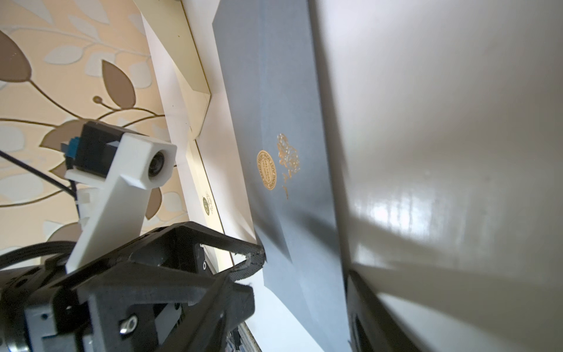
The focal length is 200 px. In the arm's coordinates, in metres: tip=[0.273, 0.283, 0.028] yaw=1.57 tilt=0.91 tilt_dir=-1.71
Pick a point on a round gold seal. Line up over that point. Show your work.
Round gold seal: at (266, 166)
Spot straight below the gripper: (323, 259)
Offset right in the image ≈ -0.055 m
Offset up in the image ≈ 0.035 m
Image right, in the arm's axes = (cos(yaw), sin(yaw)) = (cos(1.57), sin(1.57)) = (0.001, 1.000)
Image up, in the arm's axes = (-sin(yaw), cos(yaw)) = (-1.000, 0.001)
Move = offset right × image right + offset up × image up = -0.055 × (0.001, 1.000) + 0.035 × (-1.000, 0.001) = (-0.035, -0.055) m
New position = tip + move = (0.273, 0.283) + (-0.035, -0.055) = (0.238, 0.228) m
Length of the move = √((-0.035)² + (-0.055)²) = 0.065 m
Lined up before the move (within 0.02 m)? 0.065 ≥ 0.02, so no
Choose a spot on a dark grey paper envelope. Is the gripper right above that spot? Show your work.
Dark grey paper envelope: at (262, 30)
Spot straight below the gripper: (323, 259)
Offset right in the image ≈ -0.048 m
Offset up in the image ≈ 0.110 m
Image right, in the arm's axes = (cos(yaw), sin(yaw)) = (cos(1.57), sin(1.57)) = (0.001, 1.000)
Image up, in the arm's axes = (-sin(yaw), cos(yaw)) = (-1.000, 0.001)
Move = offset right × image right + offset up × image up = -0.048 × (0.001, 1.000) + 0.110 × (-1.000, 0.001) = (-0.110, -0.048) m
New position = tip + move = (0.273, 0.283) + (-0.110, -0.048) = (0.163, 0.235) m
Length of the move = √((-0.110)² + (-0.048)²) = 0.120 m
Lined up (within 0.02 m)? 0.120 ≥ 0.02, so no
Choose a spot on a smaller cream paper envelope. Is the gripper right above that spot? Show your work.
Smaller cream paper envelope: at (163, 12)
Spot straight below the gripper: (323, 259)
Offset right in the image ≈ -0.196 m
Offset up in the image ≈ 0.148 m
Image right, in the arm's axes = (cos(yaw), sin(yaw)) = (cos(1.57), sin(1.57)) = (0.001, 1.000)
Image up, in the arm's axes = (-sin(yaw), cos(yaw)) = (-1.000, 0.001)
Move = offset right × image right + offset up × image up = -0.196 × (0.001, 1.000) + 0.148 × (-1.000, 0.001) = (-0.148, -0.196) m
New position = tip + move = (0.273, 0.283) + (-0.148, -0.196) = (0.125, 0.087) m
Length of the move = √((-0.148)² + (-0.196)²) = 0.246 m
Lined up (within 0.02 m)? 0.246 ≥ 0.02, so no
